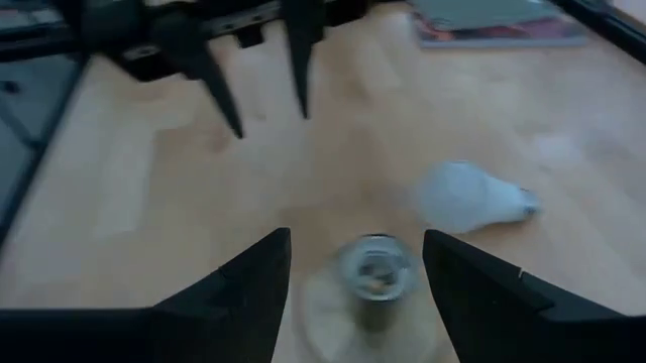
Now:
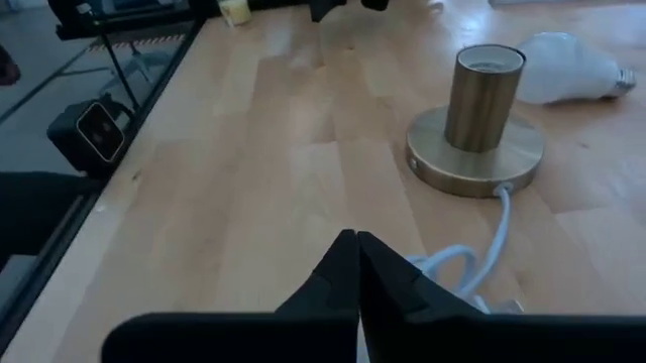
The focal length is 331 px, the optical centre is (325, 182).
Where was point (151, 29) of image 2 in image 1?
[26, 61]
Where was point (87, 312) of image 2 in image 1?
out of view
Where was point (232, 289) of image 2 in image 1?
out of view
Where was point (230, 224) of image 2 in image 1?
out of view
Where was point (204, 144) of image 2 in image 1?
[80, 291]
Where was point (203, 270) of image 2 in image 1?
out of view
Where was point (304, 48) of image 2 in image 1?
[209, 114]
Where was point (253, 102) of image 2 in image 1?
[144, 213]
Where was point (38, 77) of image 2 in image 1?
out of view
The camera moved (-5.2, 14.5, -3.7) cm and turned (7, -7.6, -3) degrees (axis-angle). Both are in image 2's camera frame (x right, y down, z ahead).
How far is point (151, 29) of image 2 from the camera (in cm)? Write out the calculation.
Match in image 1: (26, 61)
Lens distortion: small
With the camera's turn undone = (26, 61) rotated by (-7, 7.6, 3) degrees = (111, 102)
Shift in y = 102 - 29 = 73 px
Pixels from centre = 102 - 182 = -80 px
Depth = (focal length * move down - pixels from centre * move ahead) / shift = (331 * 14.5 - (-80) * (-3.7)) / 73 = (4799.5 - 296) / 73 = 4503.5 / 73 = 61.7 cm
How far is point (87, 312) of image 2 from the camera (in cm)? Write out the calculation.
Match in image 1: out of view, so can't triangulate
Depth by eye ~ 19.3 cm
